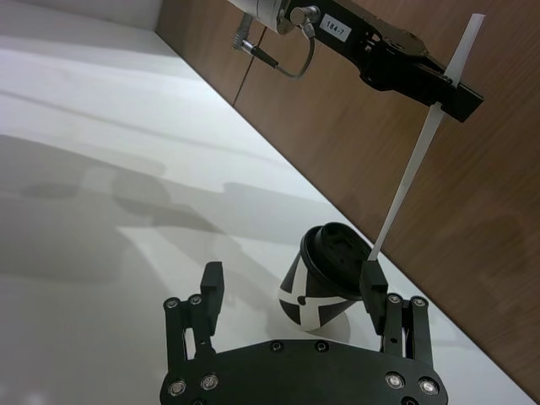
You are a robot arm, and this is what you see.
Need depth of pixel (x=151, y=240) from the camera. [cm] Approx. 37.4 centimeters.
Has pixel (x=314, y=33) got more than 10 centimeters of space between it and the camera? Yes.
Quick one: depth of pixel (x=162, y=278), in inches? Approx. 13.6 inches.
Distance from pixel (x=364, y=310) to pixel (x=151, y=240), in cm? Approx. 28.5 centimeters.
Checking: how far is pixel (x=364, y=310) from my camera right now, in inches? Approx. 17.2 inches.
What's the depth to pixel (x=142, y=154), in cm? Approx. 47.5 centimeters.
